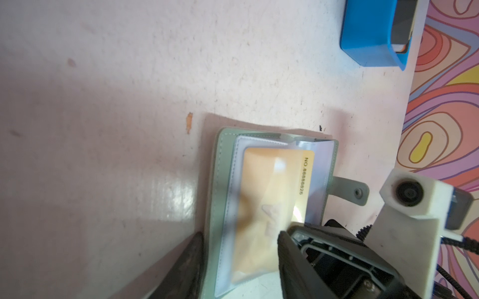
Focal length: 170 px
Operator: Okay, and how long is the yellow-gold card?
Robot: Estimated 83mm.
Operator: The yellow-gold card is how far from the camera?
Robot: Maybe 104mm.
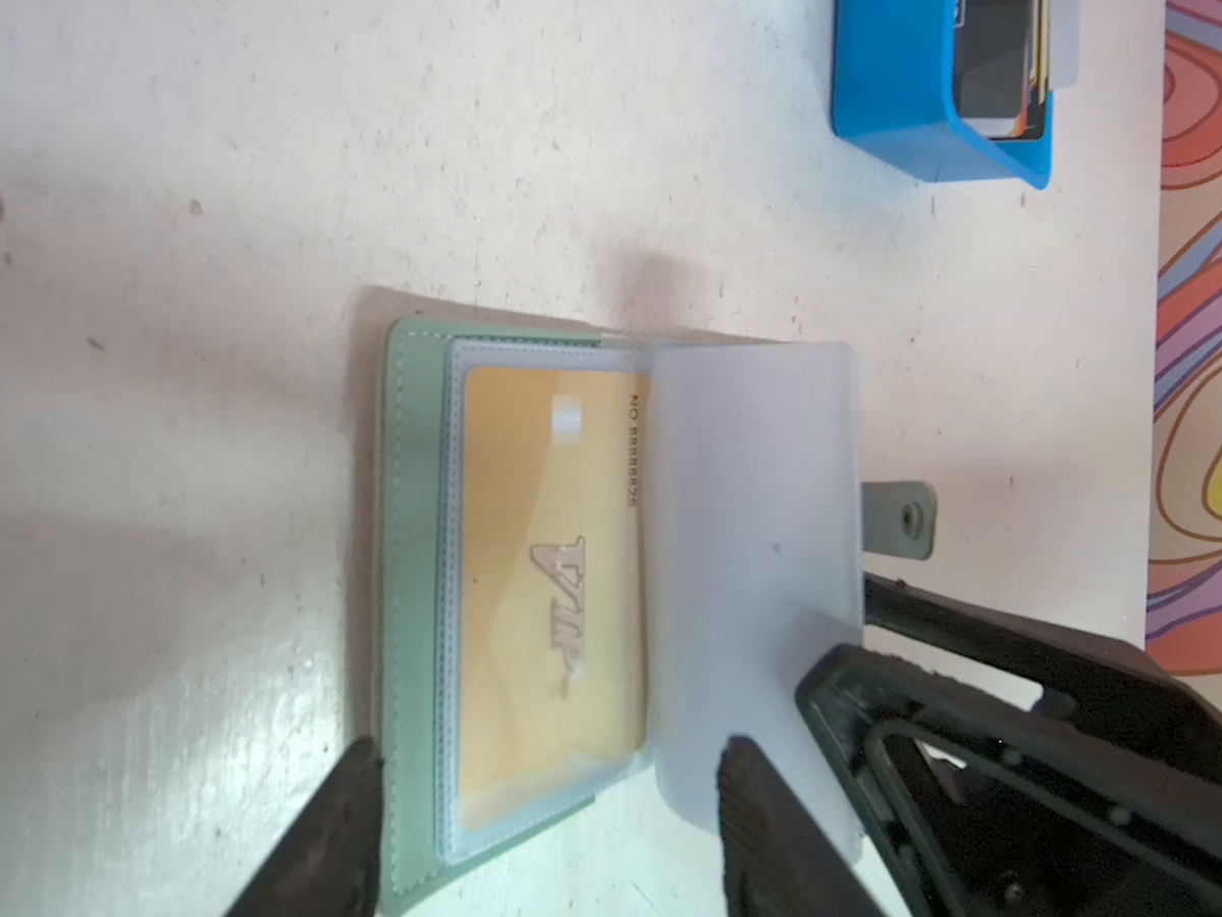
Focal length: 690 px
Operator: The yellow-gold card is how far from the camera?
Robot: Maybe 146mm.
